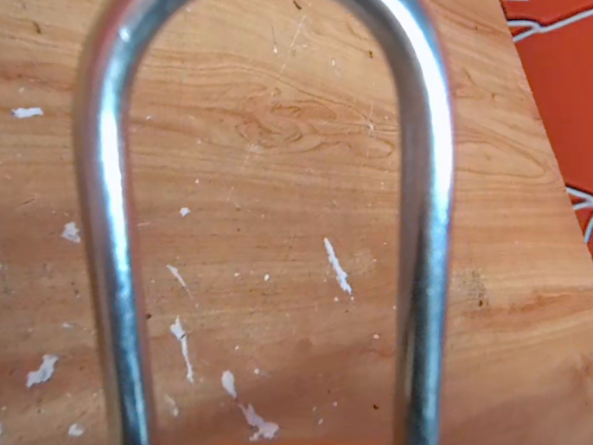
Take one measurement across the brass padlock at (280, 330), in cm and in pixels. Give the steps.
True span ≈ 4.5 cm
Edges: (99, 332), (444, 329)
Span in the image = √((444 - 99)² + (332 - 329)²) = 345 px
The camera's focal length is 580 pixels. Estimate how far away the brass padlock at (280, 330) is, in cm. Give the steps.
Depth = focal length × true span / span in the image = 580 × 4.5 / 345 = 7.6 cm
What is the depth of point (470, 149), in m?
0.45
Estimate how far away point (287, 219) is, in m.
0.28
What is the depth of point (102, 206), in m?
0.07
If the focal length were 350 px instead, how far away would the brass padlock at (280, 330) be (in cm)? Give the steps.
Depth = focal length × true span / span in the image = 350 × 4.5 / 345 = 4.6 cm
